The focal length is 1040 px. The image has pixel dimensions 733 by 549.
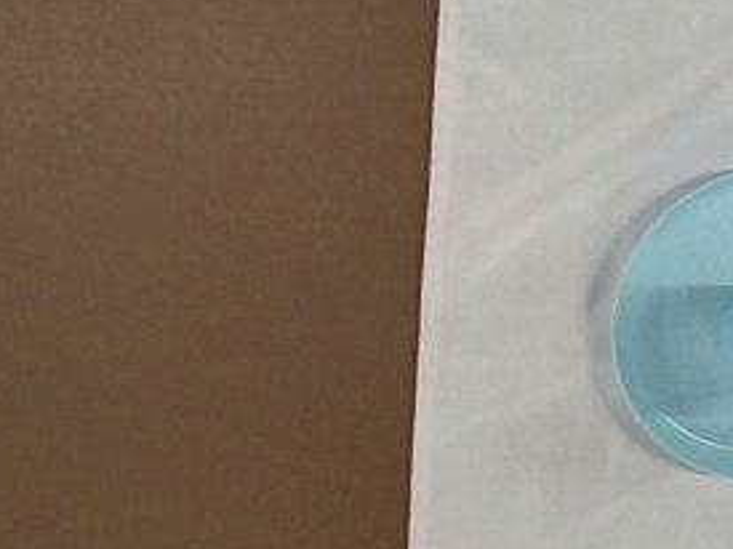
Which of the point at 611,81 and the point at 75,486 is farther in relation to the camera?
the point at 75,486

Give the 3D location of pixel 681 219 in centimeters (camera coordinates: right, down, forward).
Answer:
(18.2, -3.1, 59.3)

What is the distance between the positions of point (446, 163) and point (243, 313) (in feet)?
0.487

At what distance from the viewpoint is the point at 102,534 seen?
2.105 ft

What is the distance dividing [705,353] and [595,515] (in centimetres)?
12.0

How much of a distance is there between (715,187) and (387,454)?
0.816 ft

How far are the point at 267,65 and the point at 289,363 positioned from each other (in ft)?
0.572

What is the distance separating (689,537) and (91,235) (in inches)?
15.92

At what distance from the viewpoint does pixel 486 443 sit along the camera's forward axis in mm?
620

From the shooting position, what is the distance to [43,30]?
604mm

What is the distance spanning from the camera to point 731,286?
1.954 feet

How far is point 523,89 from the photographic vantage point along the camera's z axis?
59.2 cm

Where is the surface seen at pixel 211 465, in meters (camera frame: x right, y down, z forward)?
(-0.094, 0.117, 0.632)

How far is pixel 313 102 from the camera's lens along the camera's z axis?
0.600 m

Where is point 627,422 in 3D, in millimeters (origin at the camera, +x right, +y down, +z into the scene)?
(158, 89, 614)

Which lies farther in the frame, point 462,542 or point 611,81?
point 462,542

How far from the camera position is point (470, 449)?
24.45 inches

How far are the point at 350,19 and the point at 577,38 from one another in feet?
0.421

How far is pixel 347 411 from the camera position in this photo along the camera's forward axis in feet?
2.041

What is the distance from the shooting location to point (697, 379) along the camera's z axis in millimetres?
602
